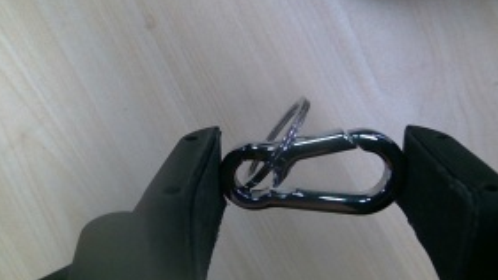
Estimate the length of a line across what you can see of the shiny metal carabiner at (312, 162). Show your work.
Physical span ~ 1.8 cm
Edge pixels: (312, 137), (312, 210)
Apparent span = 210 - 137 = 73 px
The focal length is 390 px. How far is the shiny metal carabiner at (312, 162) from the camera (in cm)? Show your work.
Distance from the camera = focal length * physical span / apparent span = 390 * 1.8 / 73 = 9.6 cm
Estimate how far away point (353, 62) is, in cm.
17.7
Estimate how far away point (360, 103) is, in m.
0.179
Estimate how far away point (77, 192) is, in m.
0.187
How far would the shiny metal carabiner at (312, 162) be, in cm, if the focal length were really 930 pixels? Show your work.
Distance from the camera = focal length * physical span / apparent span = 930 * 1.8 / 73 = 22.9 cm
